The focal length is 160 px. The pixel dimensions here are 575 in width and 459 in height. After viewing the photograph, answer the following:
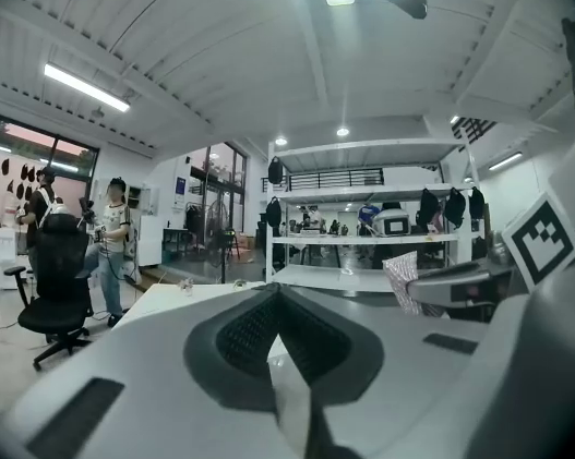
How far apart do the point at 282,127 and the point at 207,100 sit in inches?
47.78

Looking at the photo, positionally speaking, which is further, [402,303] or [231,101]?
[231,101]

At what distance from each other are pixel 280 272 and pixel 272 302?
1.620 metres

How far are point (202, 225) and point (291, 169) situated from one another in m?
3.322

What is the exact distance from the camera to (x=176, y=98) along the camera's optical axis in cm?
151.6

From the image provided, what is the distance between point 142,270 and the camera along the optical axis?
2436 millimetres

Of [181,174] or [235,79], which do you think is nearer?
[235,79]

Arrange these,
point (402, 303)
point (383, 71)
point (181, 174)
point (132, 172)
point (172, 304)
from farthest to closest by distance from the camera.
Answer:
point (181, 174) → point (132, 172) → point (383, 71) → point (172, 304) → point (402, 303)

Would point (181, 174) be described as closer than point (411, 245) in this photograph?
No

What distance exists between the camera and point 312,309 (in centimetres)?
8.4

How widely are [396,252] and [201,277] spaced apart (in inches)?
113.91

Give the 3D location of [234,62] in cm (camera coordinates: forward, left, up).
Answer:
(114.5, 53.7, 172.7)

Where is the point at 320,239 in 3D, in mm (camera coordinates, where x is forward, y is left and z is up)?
(1356, -270, -83)

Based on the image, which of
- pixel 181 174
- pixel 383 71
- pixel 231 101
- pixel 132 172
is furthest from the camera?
pixel 181 174

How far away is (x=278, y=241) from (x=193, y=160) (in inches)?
160.71

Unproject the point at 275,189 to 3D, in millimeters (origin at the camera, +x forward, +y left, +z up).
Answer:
(1518, 113, 383)

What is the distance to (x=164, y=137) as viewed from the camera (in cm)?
235.1

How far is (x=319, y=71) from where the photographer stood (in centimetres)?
119.4

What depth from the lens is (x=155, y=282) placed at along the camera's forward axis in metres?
2.196

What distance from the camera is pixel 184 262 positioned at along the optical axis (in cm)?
333.1

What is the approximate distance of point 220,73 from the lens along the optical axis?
4.149 feet

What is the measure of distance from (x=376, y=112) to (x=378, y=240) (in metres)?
1.942

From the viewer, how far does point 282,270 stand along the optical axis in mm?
1722
